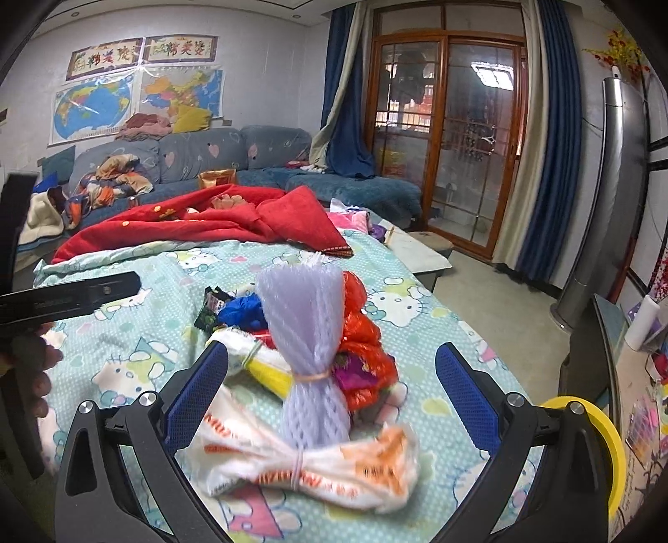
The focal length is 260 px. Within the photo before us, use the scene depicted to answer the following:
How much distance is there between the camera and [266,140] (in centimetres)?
256.4

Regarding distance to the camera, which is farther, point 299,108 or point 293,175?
point 299,108

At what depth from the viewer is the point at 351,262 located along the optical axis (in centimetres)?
47.5

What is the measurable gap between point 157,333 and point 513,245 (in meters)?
2.157

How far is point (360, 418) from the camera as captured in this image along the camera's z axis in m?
0.205

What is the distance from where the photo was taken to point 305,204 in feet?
1.703

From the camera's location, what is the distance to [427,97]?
1988 mm

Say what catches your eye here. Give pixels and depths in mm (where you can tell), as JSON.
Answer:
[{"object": "low table", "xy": [422, 251], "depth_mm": 940}, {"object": "glass door", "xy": [451, 138]}, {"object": "blue sofa", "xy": [259, 159], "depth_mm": 2554}, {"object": "lilac foam net", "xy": [309, 355]}]

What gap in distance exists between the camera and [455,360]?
0.094 meters

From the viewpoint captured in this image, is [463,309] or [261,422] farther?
[463,309]

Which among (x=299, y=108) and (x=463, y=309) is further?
(x=299, y=108)

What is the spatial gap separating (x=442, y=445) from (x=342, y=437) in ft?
0.318

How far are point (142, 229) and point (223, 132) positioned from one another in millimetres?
2420

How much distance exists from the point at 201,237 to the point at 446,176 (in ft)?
7.796

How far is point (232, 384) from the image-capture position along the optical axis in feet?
0.729

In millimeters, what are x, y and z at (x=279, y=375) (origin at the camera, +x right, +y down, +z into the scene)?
(-45, 86, 202)

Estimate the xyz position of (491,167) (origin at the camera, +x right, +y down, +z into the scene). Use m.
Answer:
(1.431, -0.959, 1.839)

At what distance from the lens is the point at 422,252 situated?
36.69 inches
